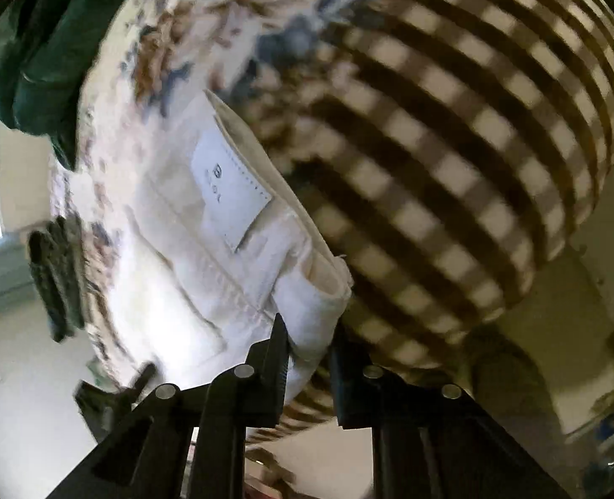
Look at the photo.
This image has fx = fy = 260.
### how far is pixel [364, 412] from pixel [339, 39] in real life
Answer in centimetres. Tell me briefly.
The actual distance between pixel [339, 39] and pixel [364, 412] is close to 16.9 centimetres.

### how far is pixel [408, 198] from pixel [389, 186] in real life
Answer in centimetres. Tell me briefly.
The actual distance between pixel [389, 186] and pixel [408, 198] is close to 1.1 centimetres.

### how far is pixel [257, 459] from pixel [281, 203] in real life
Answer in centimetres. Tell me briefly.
The actual distance between pixel [281, 203] and pixel [257, 459] is close to 120.6 centimetres.

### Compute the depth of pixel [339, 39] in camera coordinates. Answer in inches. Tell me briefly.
The camera is separated from pixel [339, 39] by 4.2 inches.

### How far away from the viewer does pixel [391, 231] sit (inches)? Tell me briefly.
Pixel [391, 231] appears at a camera distance of 4.8 inches.

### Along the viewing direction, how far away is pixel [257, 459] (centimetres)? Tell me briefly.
From where the picture was taken, pixel [257, 459] is about 84.1 centimetres away.

